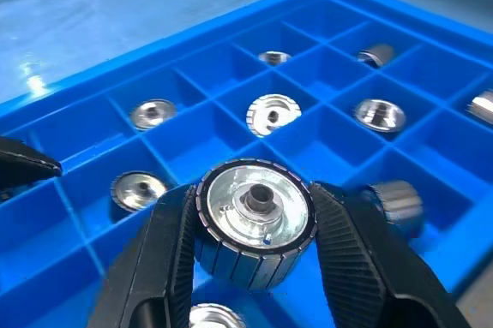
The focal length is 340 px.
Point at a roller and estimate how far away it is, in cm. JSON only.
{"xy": [254, 223], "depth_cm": 8.9}
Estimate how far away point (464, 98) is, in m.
0.217
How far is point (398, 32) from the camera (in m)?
0.260
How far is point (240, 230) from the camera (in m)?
0.087
